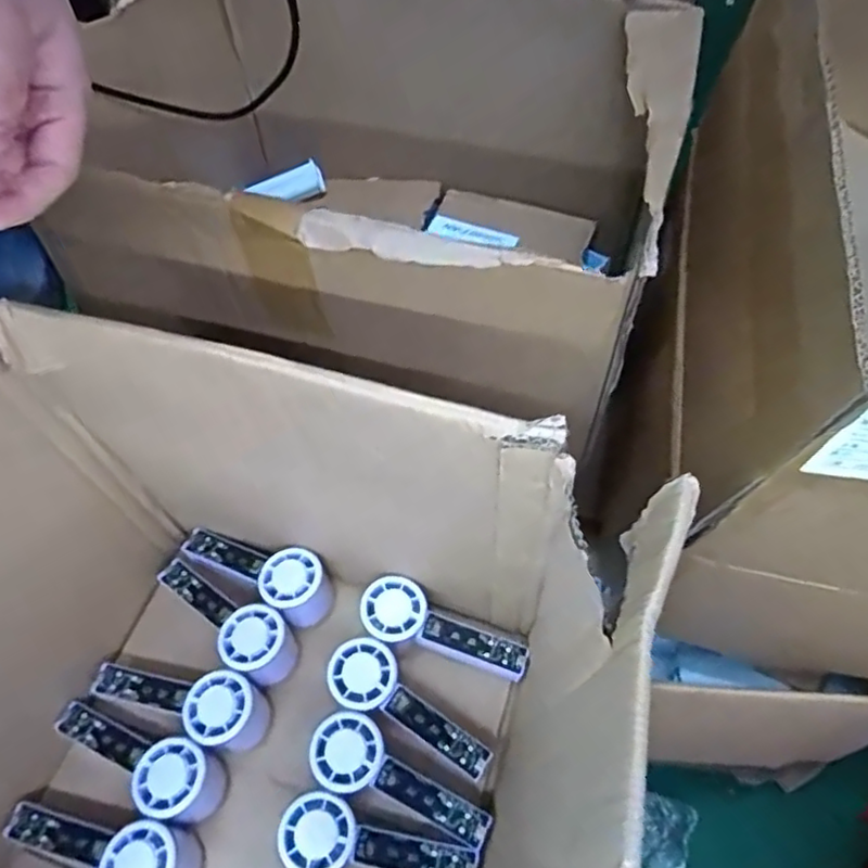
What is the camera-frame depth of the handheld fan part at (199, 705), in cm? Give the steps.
Opposite edges: (104, 662), (264, 736)
True size parallel to the image plane ~ 15.0 cm
Apparent size = sqrt((264 - 104)**2 + (736 - 662)**2) = 176 px
Focal length ~ 680 px
Depth = focal length * true size / apparent size = 680 * 15.0 / 176 = 58.0 cm
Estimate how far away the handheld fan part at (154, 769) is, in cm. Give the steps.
Opposite edges: (55, 728), (225, 791)
True size parallel to the image plane ~ 15.0 cm
Apparent size = sqrt((225 - 55)**2 + (791 - 728)**2) = 181 px
Depth = focal length * true size / apparent size = 680 * 15.0 / 181 = 56.4 cm
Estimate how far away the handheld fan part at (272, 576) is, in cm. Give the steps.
Opposite edges: (195, 528), (328, 613)
True size parallel to the image plane ~ 14.9 cm
Apparent size = sqrt((328 - 195)**2 + (613 - 528)**2) = 158 px
Depth = focal length * true size / apparent size = 680 * 14.9 / 158 = 64.1 cm
